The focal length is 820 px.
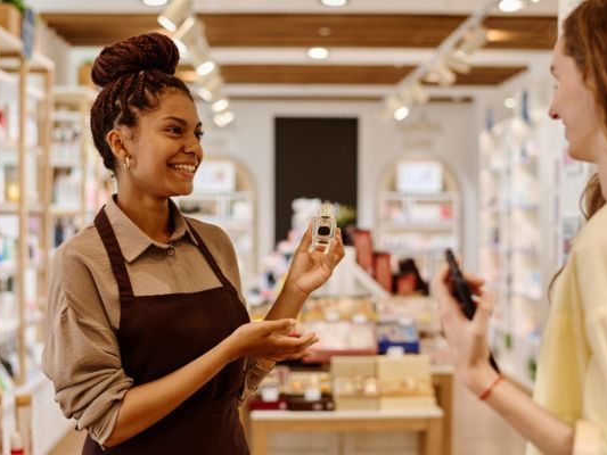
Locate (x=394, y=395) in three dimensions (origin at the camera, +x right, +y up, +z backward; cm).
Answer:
(45, -82, -401)

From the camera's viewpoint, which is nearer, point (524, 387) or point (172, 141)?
point (172, 141)

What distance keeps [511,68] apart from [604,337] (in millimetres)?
8614

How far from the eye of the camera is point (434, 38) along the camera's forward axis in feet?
25.1

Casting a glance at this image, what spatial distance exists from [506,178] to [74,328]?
867cm

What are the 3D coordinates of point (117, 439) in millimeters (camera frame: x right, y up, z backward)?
(-351, -401, -1548)

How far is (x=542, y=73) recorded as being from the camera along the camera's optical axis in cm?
854

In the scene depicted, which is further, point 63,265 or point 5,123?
point 5,123

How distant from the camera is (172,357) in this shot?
1635 mm

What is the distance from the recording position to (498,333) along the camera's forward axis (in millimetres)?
9952

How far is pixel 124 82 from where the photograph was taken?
1.69 metres

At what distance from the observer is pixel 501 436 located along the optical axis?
21.0 feet

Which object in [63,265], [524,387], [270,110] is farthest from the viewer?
[270,110]

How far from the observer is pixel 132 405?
1.54 meters

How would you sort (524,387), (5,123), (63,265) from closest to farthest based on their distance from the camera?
(63,265), (5,123), (524,387)

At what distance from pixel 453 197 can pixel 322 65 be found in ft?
12.0

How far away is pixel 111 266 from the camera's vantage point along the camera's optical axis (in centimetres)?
164

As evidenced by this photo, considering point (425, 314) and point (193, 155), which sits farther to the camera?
point (425, 314)

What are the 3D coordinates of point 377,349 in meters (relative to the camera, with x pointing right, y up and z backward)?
(0.39, -0.65, -4.37)

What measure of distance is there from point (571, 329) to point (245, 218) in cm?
1094

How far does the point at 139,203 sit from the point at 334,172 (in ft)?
34.4

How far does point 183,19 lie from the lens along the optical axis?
518 cm

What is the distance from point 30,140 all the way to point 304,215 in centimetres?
367
